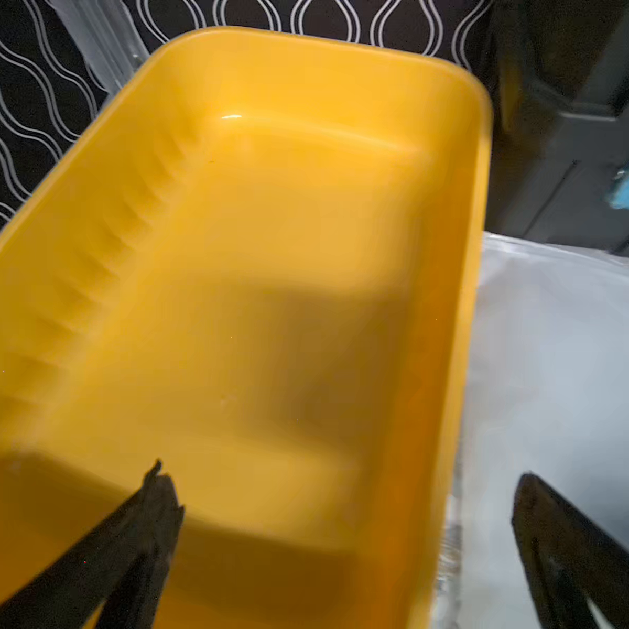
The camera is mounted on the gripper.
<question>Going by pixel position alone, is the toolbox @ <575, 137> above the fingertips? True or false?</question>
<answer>True.</answer>
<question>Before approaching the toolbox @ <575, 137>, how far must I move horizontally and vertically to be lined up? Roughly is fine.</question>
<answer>Right 11 cm / up 8 cm.</answer>
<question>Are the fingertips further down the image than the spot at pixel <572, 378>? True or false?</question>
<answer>True.</answer>
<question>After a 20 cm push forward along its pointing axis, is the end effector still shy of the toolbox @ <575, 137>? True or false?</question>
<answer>False.</answer>
